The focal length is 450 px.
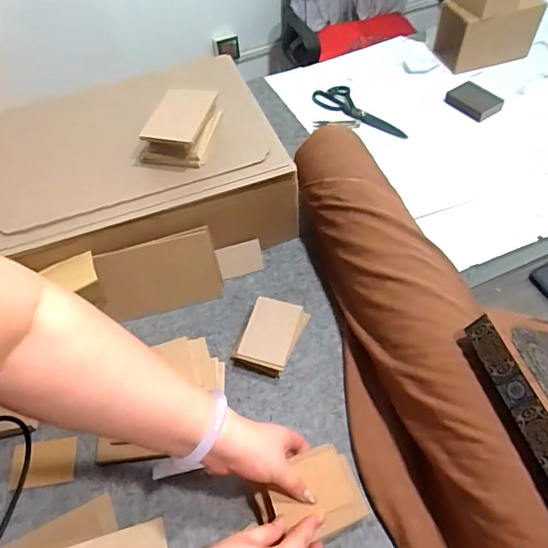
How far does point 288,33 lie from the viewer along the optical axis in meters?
1.75

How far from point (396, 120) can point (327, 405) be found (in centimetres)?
65.0

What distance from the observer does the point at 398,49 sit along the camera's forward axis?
112.8 centimetres

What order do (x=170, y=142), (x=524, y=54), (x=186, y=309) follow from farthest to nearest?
(x=524, y=54)
(x=186, y=309)
(x=170, y=142)

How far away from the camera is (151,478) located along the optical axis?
1.892ft

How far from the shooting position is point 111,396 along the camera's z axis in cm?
38.2

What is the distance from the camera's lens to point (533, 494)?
42.3cm

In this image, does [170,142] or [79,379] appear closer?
[79,379]

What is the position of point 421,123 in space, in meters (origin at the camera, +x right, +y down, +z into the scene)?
(0.317, -0.323, 0.978)

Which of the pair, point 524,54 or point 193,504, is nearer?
point 193,504

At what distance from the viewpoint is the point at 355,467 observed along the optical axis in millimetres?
577

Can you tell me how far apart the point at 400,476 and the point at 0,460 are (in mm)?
528

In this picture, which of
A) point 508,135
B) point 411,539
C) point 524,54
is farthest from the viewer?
point 524,54

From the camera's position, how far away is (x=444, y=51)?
43.76 inches

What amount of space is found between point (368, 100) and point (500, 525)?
34.15 inches

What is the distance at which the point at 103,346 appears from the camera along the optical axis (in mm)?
381

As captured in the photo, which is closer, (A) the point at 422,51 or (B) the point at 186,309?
(B) the point at 186,309

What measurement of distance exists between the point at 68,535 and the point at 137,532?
9.3cm

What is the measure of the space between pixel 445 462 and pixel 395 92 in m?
0.83

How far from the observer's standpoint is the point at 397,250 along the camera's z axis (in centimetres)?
61.3

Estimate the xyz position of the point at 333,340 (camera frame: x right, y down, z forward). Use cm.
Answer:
(8.9, 10.0, 67.8)

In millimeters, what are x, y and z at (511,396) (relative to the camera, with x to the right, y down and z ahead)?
(238, 123, 453)

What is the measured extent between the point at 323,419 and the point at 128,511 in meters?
0.27
